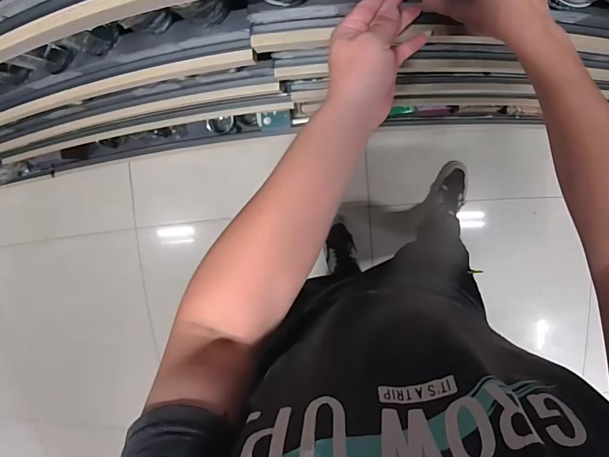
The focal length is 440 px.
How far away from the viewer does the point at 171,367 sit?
31.1cm

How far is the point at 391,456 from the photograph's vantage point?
22.8cm

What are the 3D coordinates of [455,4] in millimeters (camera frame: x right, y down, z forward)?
(132, -212, 357)

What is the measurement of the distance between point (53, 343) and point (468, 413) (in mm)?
1838

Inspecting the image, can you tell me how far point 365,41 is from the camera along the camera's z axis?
14.03 inches

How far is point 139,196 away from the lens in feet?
4.72

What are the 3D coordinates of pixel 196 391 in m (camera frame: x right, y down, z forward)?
(-0.075, 0.108, 0.280)

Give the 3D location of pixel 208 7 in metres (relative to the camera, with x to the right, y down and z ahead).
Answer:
(-0.121, -0.263, 0.475)

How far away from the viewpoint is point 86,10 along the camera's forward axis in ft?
0.99

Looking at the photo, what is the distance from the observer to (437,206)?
4.124ft

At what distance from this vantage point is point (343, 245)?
4.416 ft

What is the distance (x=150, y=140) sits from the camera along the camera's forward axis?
127.3 centimetres

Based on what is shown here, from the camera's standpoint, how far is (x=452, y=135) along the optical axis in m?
1.28
